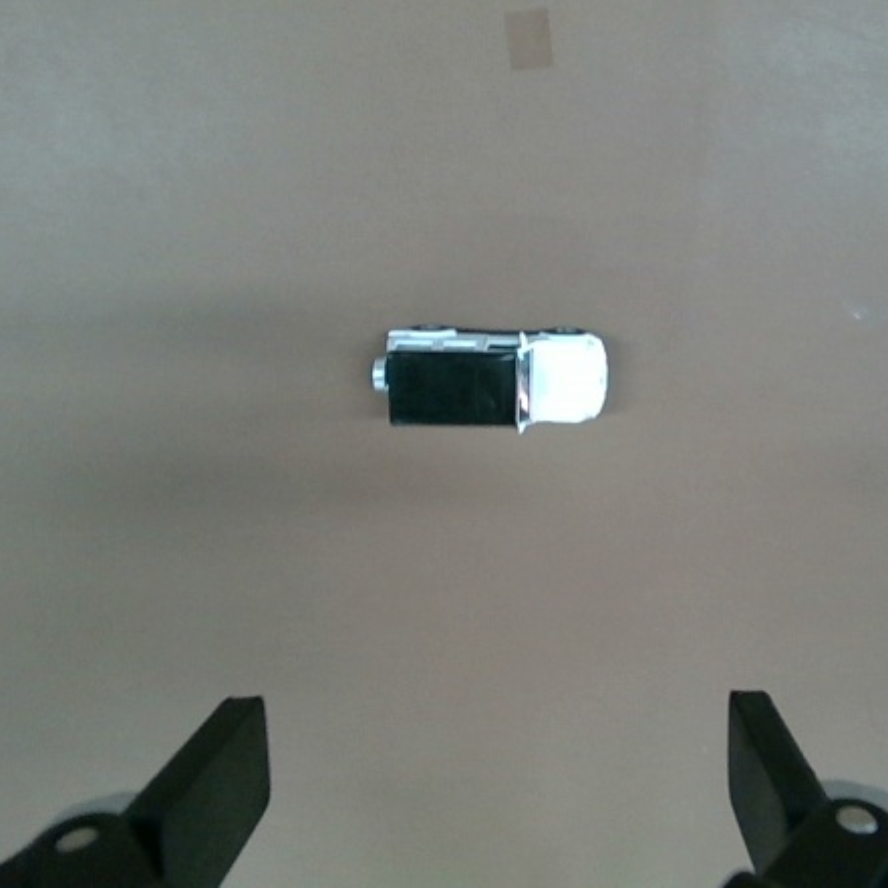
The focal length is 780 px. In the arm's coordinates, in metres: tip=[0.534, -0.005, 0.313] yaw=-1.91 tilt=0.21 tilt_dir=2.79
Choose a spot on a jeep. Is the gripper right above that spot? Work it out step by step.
Jeep: at (498, 383)
Where the gripper would land: (533, 376)
Error right in the picture ~ -0.019 m
Error up in the picture ~ 0.000 m
Picture right, in the arm's axes = (cos(yaw), sin(yaw)) = (cos(-1.91), sin(-1.91)) = (-0.333, -0.943)
Picture up, in the arm's axes = (-sin(yaw), cos(yaw)) = (0.943, -0.333)
Move = error right * picture right + error up * picture up = -0.019 * (-0.333, -0.943) + 0.000 * (0.943, -0.333) = (0.006, 0.018) m
Target = tip + move = (0.534, -0.005) + (0.006, 0.018) = (0.540, 0.013) m
Distance to move = sqrt(0.006**2 + 0.018**2) = 0.019 m
Lined up (within 0.02 m)? 0.019 < 0.02, so yes
